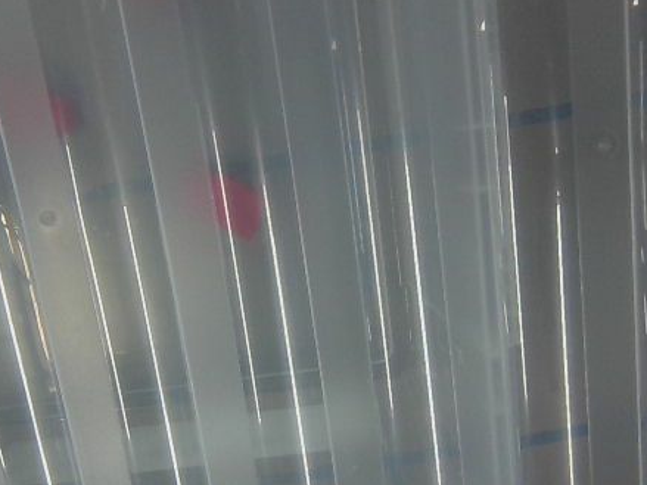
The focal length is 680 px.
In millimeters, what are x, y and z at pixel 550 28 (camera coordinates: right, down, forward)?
(100, -94, 305)

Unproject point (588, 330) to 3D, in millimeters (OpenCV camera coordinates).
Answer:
(129, 43, 329)

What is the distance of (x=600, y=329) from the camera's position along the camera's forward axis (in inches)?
12.96

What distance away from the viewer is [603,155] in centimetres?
31.4

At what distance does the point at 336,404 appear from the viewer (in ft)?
1.112

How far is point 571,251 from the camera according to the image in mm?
322

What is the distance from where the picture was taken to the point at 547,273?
0.325 metres

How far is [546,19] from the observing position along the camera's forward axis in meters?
0.304

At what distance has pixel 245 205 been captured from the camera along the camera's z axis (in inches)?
12.66

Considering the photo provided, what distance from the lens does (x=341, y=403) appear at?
0.339m

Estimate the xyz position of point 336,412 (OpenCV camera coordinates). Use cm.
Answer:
(0.7, 8.5, 33.9)

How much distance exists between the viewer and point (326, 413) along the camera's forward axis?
340mm
